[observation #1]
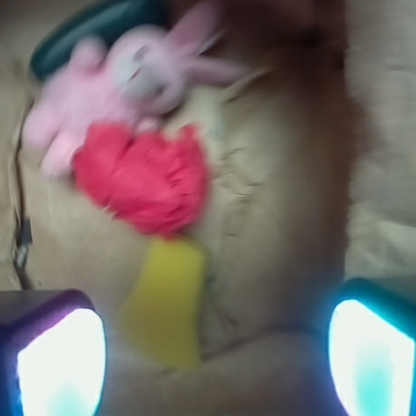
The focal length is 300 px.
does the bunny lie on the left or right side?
left

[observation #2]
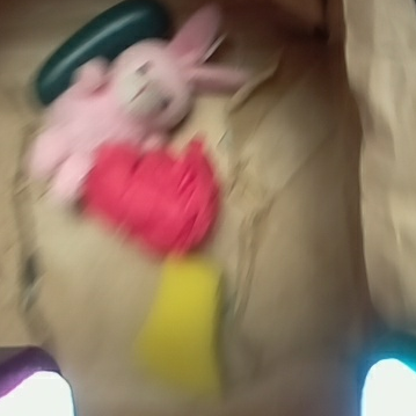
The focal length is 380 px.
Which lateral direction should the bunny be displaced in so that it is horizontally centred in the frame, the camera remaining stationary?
right

